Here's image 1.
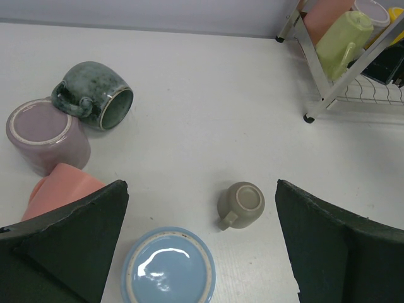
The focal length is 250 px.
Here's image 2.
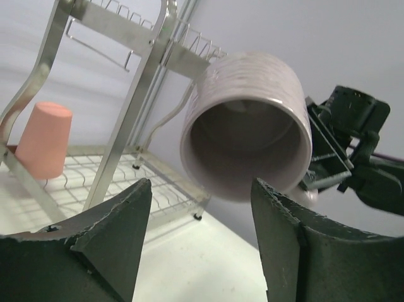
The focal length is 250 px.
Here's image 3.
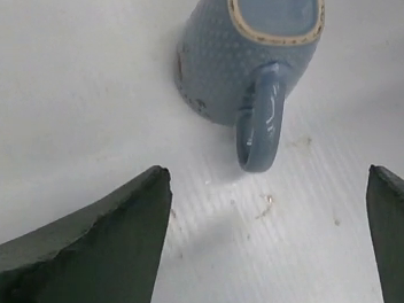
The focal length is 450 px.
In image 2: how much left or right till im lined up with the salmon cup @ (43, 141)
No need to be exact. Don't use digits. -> left by two hundred eighty-four millimetres
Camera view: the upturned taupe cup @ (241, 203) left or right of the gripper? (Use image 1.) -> right
